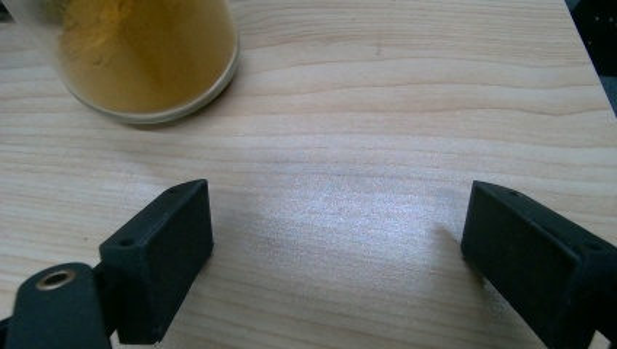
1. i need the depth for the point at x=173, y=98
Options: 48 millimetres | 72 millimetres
72 millimetres
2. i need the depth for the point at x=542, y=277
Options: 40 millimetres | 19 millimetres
40 millimetres
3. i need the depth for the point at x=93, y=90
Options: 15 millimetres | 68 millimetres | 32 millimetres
68 millimetres
